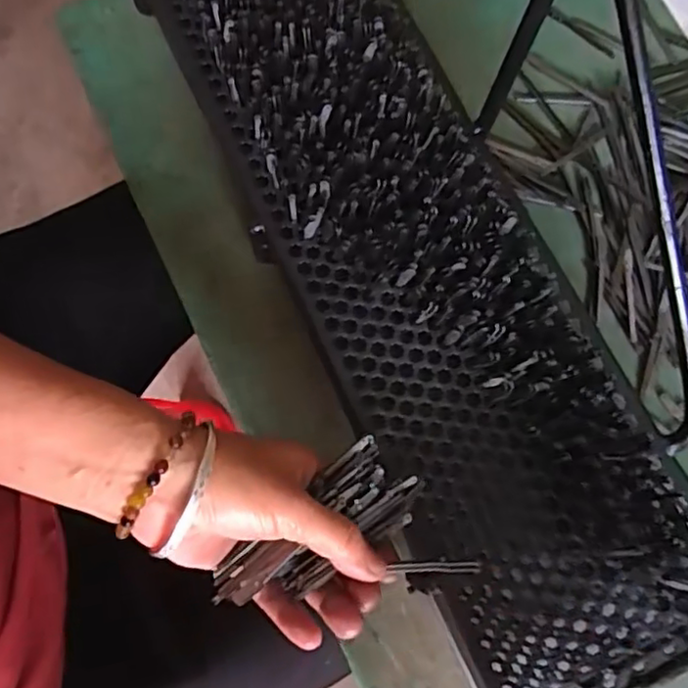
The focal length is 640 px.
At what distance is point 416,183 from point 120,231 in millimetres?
285

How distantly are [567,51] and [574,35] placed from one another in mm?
14

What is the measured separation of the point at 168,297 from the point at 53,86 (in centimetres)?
72.5

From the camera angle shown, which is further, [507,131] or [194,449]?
[507,131]

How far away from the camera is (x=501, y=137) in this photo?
44.3cm

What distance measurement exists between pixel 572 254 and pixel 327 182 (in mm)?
190

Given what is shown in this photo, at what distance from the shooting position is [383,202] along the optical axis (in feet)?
1.140

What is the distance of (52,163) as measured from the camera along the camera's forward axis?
3.464ft

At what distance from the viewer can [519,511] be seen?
341 mm

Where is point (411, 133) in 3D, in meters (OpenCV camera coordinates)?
(0.037, -0.119, 0.359)

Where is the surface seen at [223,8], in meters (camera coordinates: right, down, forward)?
(-0.073, -0.203, 0.376)

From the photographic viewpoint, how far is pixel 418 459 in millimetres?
344

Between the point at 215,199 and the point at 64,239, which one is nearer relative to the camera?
the point at 215,199

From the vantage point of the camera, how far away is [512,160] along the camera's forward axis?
1.448 ft

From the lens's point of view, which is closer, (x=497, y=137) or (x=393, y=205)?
(x=393, y=205)

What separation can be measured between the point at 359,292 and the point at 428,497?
116 millimetres

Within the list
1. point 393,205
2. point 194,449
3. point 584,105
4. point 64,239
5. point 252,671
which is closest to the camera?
point 194,449

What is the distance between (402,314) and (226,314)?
0.127 metres

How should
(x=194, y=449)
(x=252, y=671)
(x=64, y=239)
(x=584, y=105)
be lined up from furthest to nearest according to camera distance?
(x=64, y=239) → (x=584, y=105) → (x=252, y=671) → (x=194, y=449)

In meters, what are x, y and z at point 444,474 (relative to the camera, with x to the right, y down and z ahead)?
(0.053, 0.068, 0.342)

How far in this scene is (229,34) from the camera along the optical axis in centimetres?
37.4

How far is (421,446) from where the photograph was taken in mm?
344

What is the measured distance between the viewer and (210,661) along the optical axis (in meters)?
0.416
